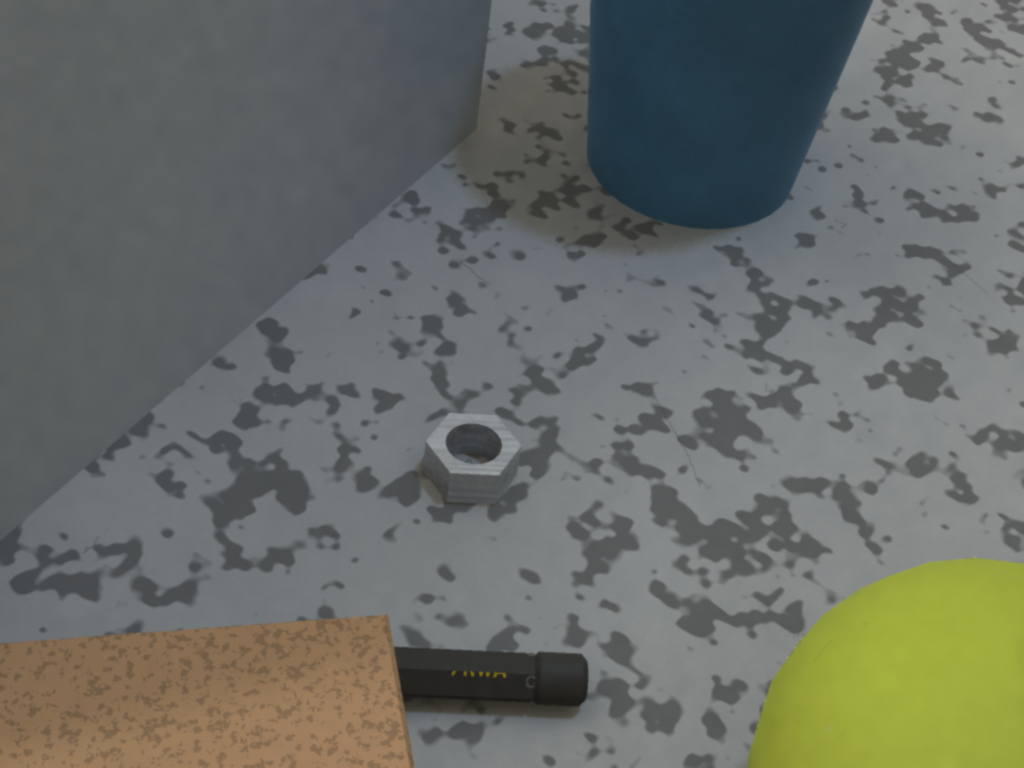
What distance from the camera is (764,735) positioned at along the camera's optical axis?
0.944 ft

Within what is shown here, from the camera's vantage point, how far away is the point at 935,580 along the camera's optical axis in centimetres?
28.5

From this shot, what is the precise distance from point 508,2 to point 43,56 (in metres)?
0.218

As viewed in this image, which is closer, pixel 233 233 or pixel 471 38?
pixel 233 233

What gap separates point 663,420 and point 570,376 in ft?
0.071

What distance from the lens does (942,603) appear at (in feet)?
0.914

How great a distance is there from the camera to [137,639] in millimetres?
270

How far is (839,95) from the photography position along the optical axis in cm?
48.2

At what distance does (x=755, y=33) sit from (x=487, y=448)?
0.335ft

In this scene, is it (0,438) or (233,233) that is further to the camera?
(233,233)

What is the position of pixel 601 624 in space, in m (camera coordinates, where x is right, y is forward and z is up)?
(0.016, 0.350, -0.044)

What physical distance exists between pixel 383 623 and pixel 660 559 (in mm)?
99

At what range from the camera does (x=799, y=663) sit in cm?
28.8

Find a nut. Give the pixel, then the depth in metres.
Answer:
(476, 441), 0.375 metres

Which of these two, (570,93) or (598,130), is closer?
(598,130)

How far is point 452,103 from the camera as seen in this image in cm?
43.6

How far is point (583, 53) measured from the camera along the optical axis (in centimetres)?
48.3

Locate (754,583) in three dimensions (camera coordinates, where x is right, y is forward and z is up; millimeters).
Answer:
(46, 362, -38)
